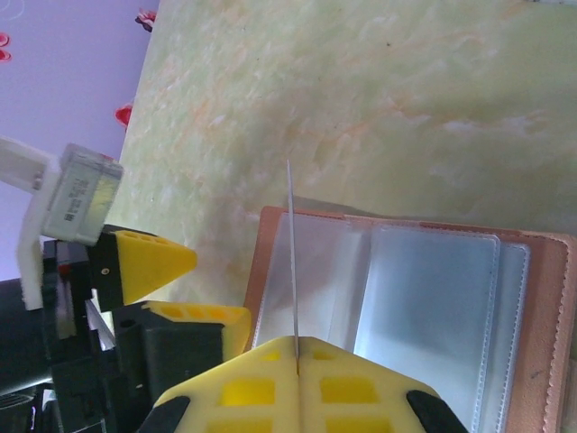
Give me the depth of point [556, 271]. (in inches) Round it. Number only.
=> 5
Give me the depth of point [476, 74]. (in inches) Round it. Number only.
=> 6
Give me the depth of point [358, 27]. (in inches) Round it. Number only.
=> 9
Give me the depth of point [475, 278]. (in inches) Round it. Number only.
=> 5
